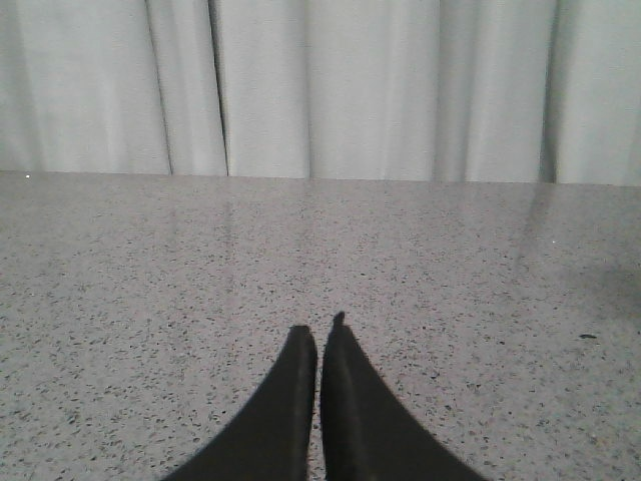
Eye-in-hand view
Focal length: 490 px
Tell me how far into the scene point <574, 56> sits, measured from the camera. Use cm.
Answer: 58.3 cm
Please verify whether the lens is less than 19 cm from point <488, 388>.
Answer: No
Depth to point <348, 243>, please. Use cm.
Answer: 43.9 cm
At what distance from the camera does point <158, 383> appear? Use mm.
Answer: 263 mm
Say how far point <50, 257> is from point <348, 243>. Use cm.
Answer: 24.9 cm
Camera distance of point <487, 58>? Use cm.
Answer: 57.0 cm
